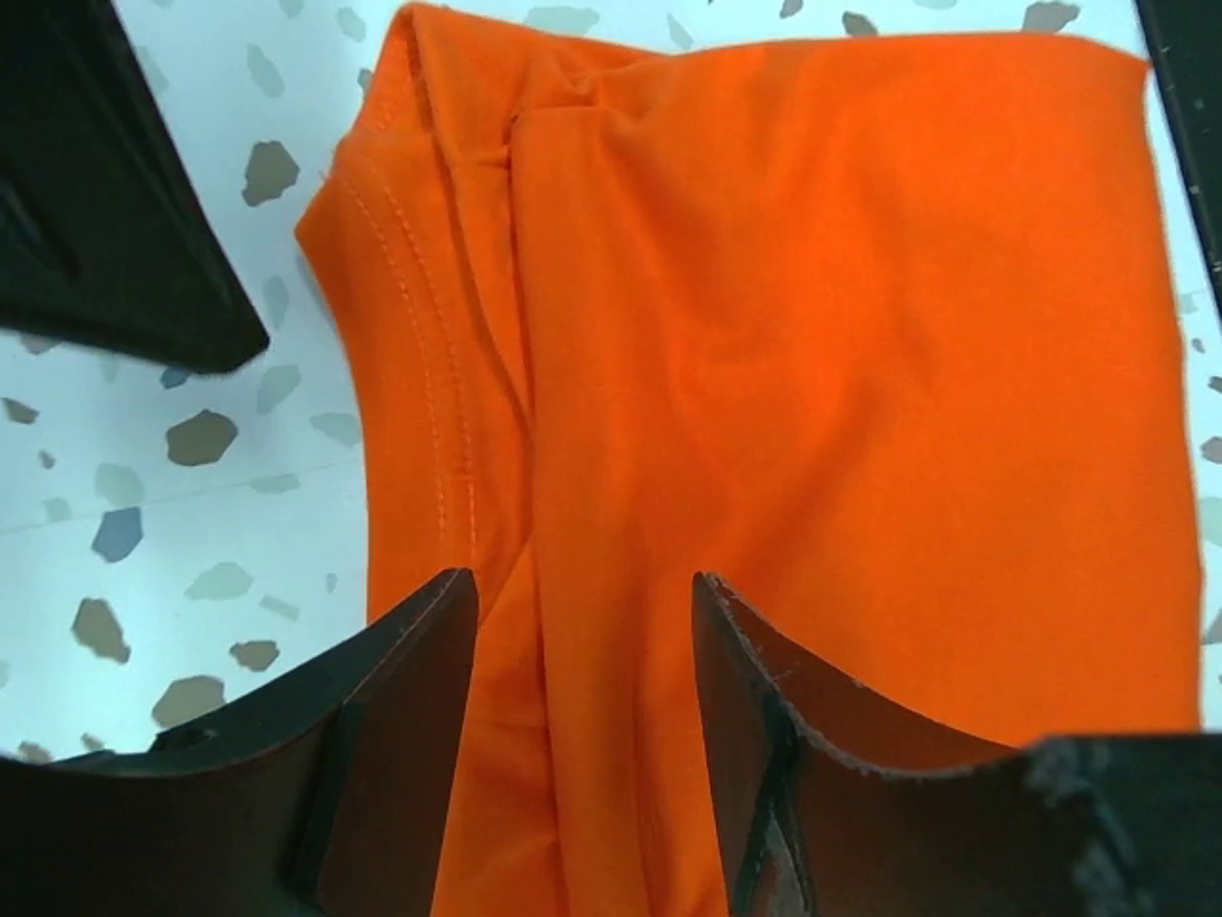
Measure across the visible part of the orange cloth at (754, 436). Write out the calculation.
Real span ≈ 20.6 cm
Endpoints: (370, 485), (1179, 383)
Span in pixels = √((1179 − 370)² + (485 − 383)²) = 815 px
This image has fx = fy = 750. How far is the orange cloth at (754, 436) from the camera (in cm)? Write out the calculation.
Depth = focal length × real span / span in pixels = 750 × 20.6 / 815 = 19.0 cm
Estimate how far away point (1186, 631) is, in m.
0.17
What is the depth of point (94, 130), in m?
0.11
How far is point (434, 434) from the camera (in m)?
0.20
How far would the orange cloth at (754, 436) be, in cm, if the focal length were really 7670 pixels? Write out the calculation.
Depth = focal length × real span / span in pixels = 7670 × 20.6 / 815 = 193.9 cm
